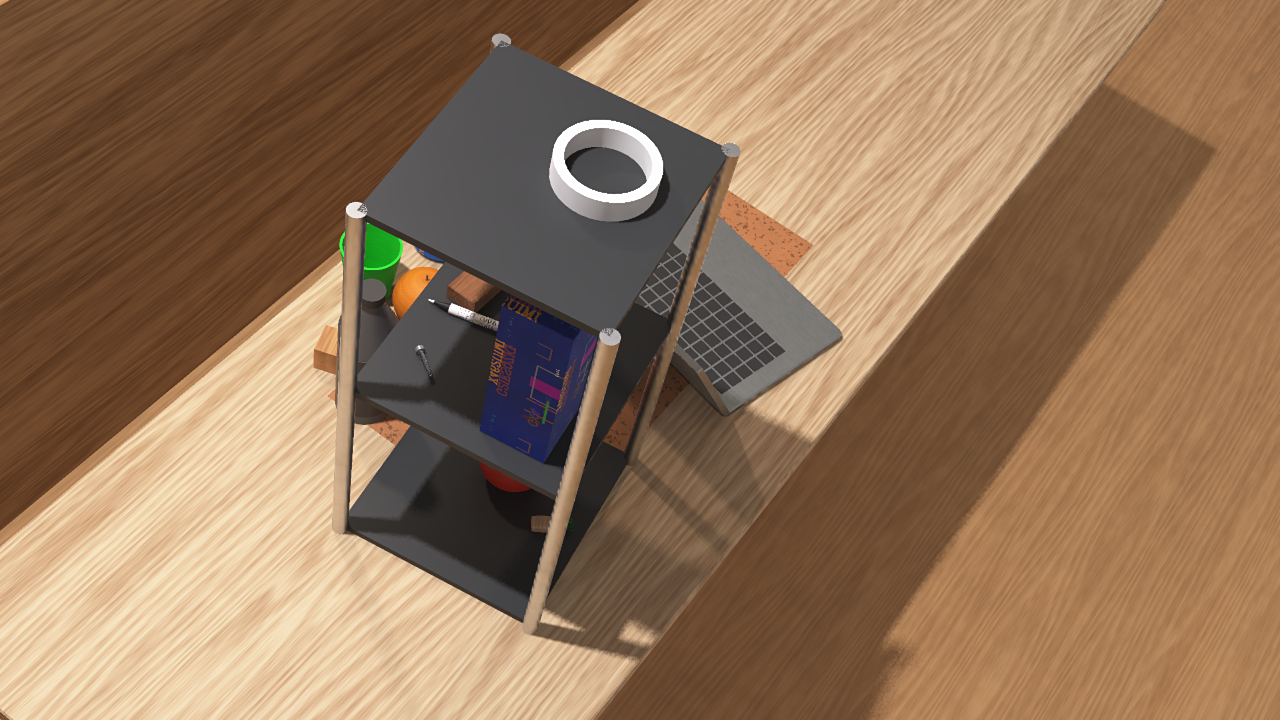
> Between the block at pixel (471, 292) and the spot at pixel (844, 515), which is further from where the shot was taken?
the spot at pixel (844, 515)
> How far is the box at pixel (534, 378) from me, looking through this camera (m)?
about 1.37 metres
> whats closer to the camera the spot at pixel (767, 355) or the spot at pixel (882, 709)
the spot at pixel (767, 355)
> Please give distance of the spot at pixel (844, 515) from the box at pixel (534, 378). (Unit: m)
about 1.27 metres
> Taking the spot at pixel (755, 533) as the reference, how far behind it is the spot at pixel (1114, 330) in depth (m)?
about 0.40 metres
